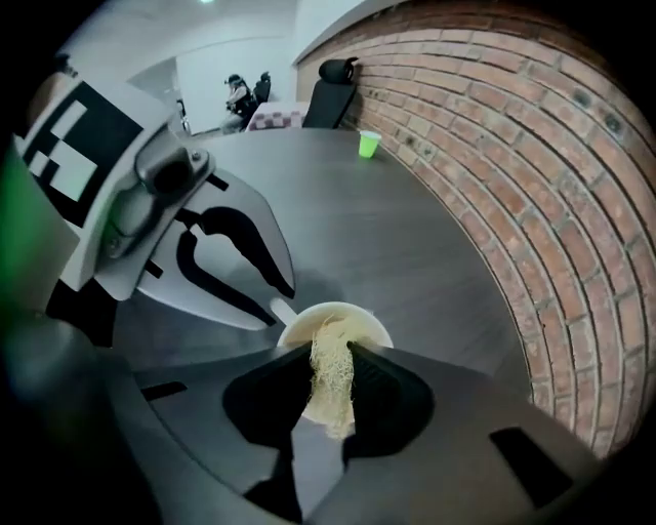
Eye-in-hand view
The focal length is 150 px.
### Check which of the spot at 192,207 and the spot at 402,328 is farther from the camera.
The spot at 402,328

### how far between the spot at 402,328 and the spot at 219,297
228 mm

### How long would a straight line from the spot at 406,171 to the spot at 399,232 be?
347 mm

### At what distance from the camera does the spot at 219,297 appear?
94 mm

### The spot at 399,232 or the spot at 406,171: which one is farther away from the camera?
The spot at 406,171

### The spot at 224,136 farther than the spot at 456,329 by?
300 mm

